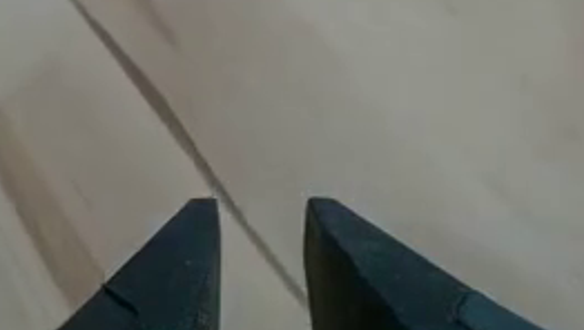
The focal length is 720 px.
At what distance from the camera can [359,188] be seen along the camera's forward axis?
15.5 centimetres

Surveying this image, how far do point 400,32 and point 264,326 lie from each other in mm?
69

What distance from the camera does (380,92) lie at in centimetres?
15.9

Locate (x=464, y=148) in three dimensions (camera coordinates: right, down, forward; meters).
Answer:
(0.034, -0.004, 0.151)

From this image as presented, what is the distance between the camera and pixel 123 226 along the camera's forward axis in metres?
0.167

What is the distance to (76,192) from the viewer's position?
6.81 inches

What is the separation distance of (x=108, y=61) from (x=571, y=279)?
0.379 ft

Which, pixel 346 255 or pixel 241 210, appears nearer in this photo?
pixel 346 255

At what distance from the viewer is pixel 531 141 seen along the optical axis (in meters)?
0.148

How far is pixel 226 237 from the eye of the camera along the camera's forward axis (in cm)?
15.9

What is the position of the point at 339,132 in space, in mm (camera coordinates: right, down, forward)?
(10, -7, 159)

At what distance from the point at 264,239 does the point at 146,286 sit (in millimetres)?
82

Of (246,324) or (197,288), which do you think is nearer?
(197,288)

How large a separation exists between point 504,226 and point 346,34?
0.175 ft

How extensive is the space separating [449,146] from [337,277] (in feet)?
0.222

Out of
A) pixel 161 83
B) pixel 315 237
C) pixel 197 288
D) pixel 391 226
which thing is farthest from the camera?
pixel 161 83

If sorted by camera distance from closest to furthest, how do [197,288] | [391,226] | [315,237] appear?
[197,288]
[315,237]
[391,226]

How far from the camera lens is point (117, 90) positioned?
178 mm

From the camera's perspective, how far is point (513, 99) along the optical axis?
15.1 centimetres

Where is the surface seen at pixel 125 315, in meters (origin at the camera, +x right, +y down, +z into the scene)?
(-0.016, 0.014, 0.069)

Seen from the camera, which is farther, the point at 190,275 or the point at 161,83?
the point at 161,83

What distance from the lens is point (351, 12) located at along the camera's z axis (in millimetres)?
166
